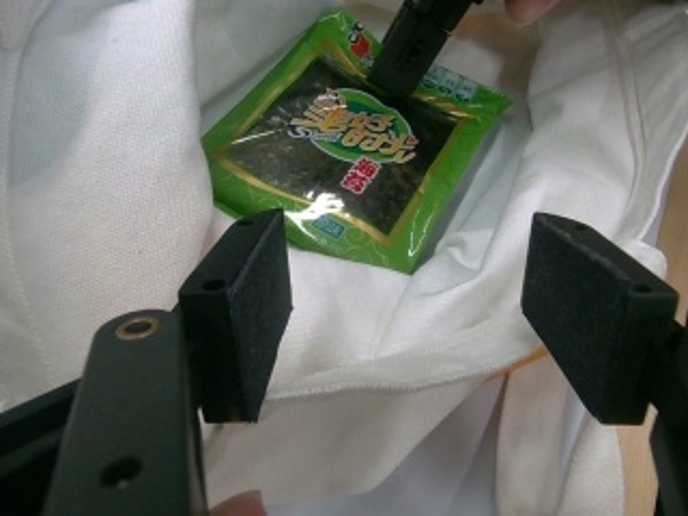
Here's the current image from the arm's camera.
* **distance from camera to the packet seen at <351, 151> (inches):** 8.3
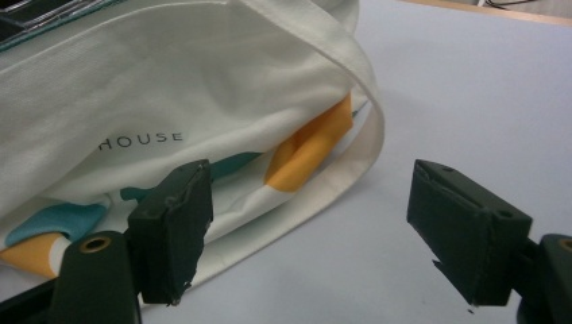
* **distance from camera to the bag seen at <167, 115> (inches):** 7.2
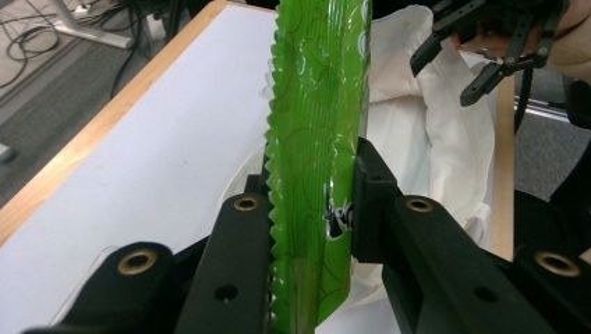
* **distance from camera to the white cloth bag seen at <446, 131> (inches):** 14.3
